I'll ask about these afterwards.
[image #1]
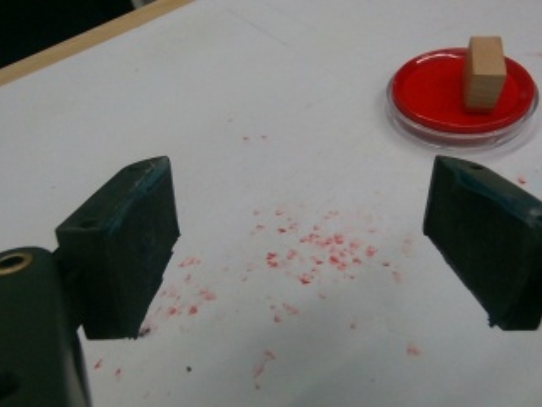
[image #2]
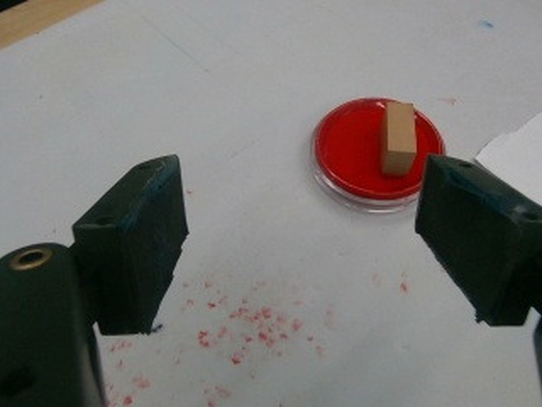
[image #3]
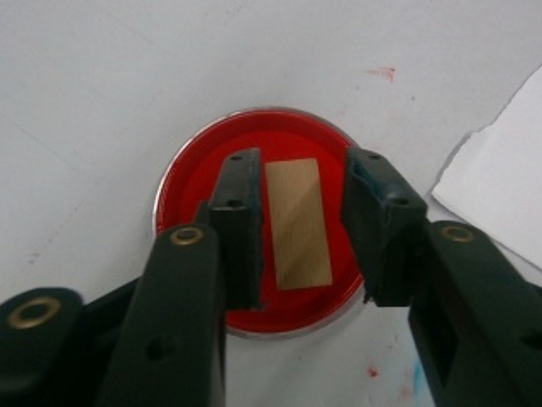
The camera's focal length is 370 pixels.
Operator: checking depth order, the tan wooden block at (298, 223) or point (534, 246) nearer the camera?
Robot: Going with the tan wooden block at (298, 223).
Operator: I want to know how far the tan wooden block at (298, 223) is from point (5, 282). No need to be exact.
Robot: About 119 millimeters apart.
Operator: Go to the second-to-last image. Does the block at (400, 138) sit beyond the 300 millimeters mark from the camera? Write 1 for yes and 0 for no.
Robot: 0
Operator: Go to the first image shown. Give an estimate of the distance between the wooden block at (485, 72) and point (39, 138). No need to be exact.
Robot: Looks like 299 millimeters.
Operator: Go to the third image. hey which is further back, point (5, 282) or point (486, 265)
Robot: The farther one is point (5, 282).
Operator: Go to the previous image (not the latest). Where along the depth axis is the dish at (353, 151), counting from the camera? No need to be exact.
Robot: Its depth is about 218 millimeters.
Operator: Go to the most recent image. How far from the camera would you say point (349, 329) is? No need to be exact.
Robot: It's roughly 130 millimeters from the lens.
